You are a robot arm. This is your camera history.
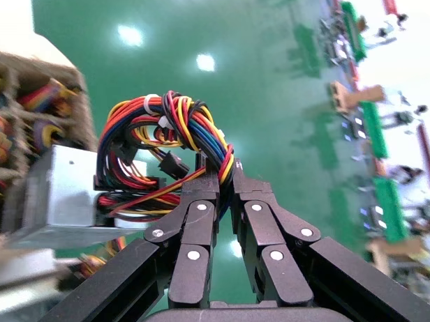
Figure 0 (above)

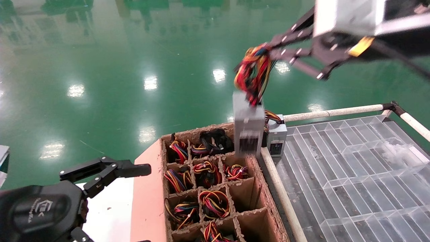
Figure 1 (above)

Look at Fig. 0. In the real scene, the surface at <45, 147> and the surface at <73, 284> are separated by 22.1 cm, point to point.
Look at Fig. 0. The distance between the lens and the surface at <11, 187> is 40.1 cm.
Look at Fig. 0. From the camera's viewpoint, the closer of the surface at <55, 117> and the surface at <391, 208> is the surface at <55, 117>.
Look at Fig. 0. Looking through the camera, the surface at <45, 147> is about 42.1 cm away.
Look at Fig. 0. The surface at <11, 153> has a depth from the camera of 40.4 cm.
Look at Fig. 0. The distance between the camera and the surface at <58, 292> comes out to 46.1 cm.
